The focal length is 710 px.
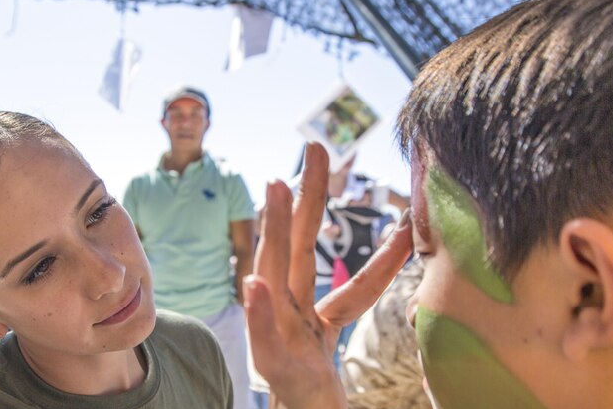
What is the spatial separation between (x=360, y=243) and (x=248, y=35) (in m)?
1.70

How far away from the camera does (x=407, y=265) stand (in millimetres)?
2552

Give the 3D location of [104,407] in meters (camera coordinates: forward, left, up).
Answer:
(1.12, 0.33, -0.33)

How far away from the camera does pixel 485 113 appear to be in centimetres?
69

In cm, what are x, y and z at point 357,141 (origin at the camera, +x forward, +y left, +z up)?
(401, -28, 35)

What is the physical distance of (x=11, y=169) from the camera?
1.07 m

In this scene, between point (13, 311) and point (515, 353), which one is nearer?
point (515, 353)

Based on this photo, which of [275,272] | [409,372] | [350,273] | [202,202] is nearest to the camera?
[275,272]

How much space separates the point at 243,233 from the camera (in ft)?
11.1

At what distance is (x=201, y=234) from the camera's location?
3.24 meters

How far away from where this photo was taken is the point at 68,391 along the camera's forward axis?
1148mm

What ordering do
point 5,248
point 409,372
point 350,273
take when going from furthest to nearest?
point 350,273
point 409,372
point 5,248

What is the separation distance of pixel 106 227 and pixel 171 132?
2340 mm

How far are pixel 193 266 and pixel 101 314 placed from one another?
215 centimetres

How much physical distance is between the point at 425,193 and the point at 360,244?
160 inches

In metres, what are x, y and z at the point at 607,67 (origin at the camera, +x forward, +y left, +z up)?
(0.63, -0.25, 0.12)

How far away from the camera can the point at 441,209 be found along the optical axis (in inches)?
28.8

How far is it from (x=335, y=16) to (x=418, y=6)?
26.3 inches

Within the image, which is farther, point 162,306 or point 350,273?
point 350,273

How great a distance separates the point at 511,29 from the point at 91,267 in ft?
2.27

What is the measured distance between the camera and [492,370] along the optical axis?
70 centimetres

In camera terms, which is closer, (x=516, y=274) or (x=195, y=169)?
(x=516, y=274)

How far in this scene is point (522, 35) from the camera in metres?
0.70
